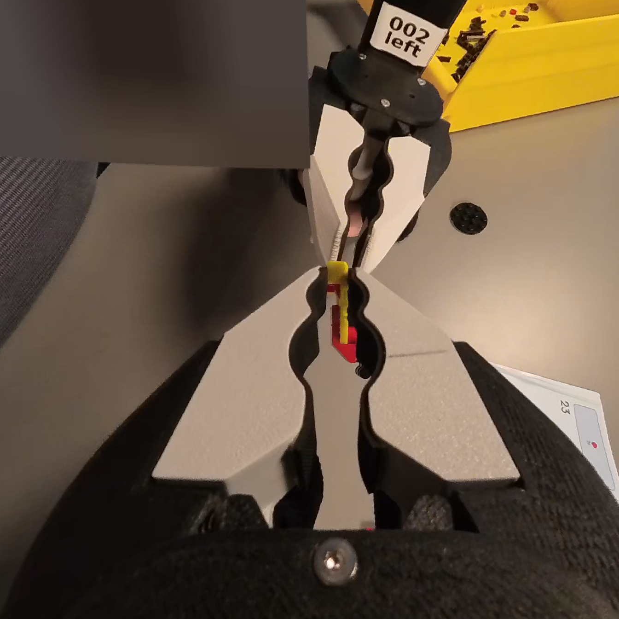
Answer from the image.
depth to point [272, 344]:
9.6 centimeters.
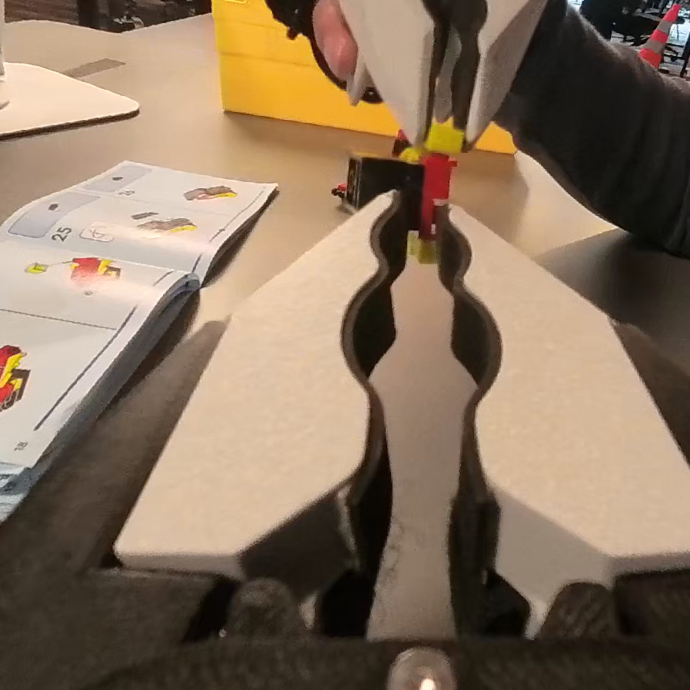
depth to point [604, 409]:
7.9 centimeters.
